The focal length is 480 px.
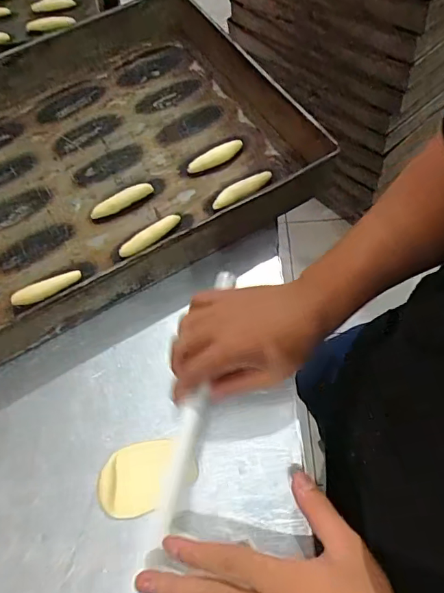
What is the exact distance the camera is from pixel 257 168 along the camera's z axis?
53.5cm

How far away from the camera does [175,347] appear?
38.8 cm

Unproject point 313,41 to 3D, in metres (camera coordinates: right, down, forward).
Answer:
(0.210, -0.586, 1.093)

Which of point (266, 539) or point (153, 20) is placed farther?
point (153, 20)

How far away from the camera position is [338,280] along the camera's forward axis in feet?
1.201

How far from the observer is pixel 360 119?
108.4cm

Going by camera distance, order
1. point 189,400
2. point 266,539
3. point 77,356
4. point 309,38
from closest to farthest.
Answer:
1. point 266,539
2. point 189,400
3. point 77,356
4. point 309,38

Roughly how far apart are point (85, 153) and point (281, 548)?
0.459 m

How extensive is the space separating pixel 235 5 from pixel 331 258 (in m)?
1.100

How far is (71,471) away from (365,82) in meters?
0.955

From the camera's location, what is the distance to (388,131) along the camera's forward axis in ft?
3.684

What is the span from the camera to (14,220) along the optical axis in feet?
1.716

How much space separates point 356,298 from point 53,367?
0.279m

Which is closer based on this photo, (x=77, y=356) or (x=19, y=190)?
(x=77, y=356)

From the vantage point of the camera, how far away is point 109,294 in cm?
44.8

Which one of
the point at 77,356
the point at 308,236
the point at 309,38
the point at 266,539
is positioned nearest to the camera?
the point at 266,539

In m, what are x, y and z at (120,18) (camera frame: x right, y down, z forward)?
(-0.128, -0.352, 0.600)

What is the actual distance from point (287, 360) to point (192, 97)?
380mm

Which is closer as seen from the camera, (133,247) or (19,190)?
(133,247)

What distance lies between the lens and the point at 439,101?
1.151 metres

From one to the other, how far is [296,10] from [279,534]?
1123 mm

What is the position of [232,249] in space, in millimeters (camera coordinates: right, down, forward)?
(11, -49, 491)

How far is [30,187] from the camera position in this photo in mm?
541
